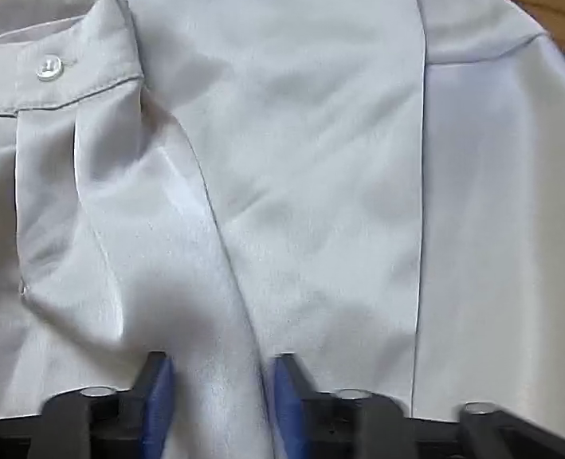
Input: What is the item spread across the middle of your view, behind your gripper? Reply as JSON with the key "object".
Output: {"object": "shirt"}
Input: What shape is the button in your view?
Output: The button is round.
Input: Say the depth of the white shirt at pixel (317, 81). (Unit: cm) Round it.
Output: about 19 cm
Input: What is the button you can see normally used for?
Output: fastening clothing
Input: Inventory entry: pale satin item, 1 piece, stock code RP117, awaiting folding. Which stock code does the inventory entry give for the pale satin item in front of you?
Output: The stock code is RP117.
